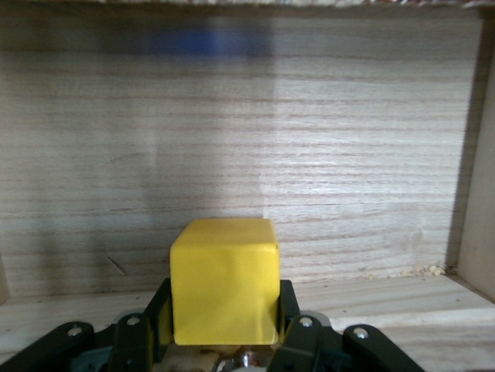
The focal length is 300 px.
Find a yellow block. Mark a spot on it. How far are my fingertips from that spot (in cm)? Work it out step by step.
Where the fingertips would meet: at (229, 296), depth ≈ 16.4 cm
Yellow block: at (224, 259), depth ≈ 13.1 cm
Forward = object depth - fingertip depth = 13.1 - 16.4 = -3.3 cm
Right of the fingertips ≈ 0.0 cm
Down from the fingertips ≈ -2.8 cm
Distance = √(forward² + right² + down²) = √((-3.3)² + 0.0² + (-2.8)²) = 4.3 cm
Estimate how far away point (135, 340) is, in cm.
10.3
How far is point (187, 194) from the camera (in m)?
0.183
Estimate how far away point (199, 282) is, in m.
0.133
